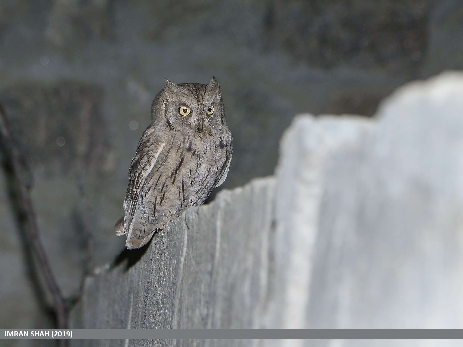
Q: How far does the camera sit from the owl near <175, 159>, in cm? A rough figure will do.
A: Roughly 72 centimetres.
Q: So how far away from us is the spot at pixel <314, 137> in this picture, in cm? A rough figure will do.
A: Roughly 38 centimetres.
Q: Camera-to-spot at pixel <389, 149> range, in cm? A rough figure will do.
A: Roughly 36 centimetres.
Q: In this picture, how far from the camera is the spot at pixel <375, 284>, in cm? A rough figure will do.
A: Roughly 37 centimetres.
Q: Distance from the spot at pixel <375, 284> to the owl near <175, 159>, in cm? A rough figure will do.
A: Roughly 39 centimetres.
